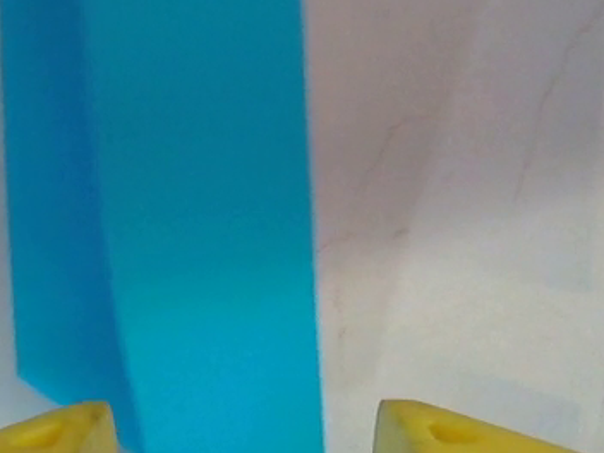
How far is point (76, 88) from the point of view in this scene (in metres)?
0.144

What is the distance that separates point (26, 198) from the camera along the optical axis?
0.495ft

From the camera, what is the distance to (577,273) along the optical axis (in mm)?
394

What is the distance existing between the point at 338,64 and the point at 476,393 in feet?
0.594

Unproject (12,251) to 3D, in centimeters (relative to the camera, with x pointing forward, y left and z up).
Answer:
(15.4, 6.8, -0.6)

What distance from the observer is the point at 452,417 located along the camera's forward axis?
88 millimetres

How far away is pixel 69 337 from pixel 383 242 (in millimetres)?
134

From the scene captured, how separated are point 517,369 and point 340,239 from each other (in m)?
0.164

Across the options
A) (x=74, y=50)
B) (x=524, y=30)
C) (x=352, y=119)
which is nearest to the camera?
(x=74, y=50)

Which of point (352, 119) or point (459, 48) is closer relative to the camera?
point (352, 119)

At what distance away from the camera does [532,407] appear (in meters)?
0.377

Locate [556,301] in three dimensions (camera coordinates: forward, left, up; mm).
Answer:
(379, -136, -39)

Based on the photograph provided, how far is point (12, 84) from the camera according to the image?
0.146 meters

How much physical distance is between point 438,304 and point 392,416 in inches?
8.30

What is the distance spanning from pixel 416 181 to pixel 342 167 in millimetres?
45

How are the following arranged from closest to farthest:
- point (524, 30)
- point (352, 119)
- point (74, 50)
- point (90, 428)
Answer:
point (90, 428)
point (74, 50)
point (352, 119)
point (524, 30)

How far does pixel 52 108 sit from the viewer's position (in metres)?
0.146

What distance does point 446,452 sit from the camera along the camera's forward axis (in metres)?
0.078

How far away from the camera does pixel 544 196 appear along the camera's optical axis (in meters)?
0.351

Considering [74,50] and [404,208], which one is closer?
[74,50]

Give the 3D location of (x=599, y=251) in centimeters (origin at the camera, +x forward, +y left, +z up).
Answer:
(41.2, -17.3, -1.4)

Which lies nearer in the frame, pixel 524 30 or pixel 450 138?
pixel 450 138
